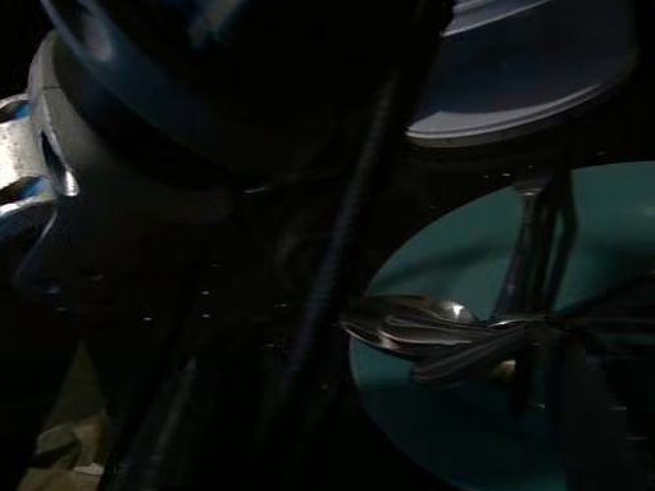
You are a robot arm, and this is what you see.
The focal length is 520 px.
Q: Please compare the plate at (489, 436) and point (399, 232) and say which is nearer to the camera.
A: the plate at (489, 436)
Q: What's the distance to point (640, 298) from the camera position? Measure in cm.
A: approximately 21.7 centimetres
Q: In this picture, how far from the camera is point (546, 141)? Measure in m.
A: approximately 0.403 metres
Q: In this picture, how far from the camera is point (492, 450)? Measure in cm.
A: approximately 18.0 centimetres
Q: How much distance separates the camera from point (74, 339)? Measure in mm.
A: approximately 166 millimetres
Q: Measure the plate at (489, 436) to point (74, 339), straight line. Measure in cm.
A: approximately 14.7 centimetres
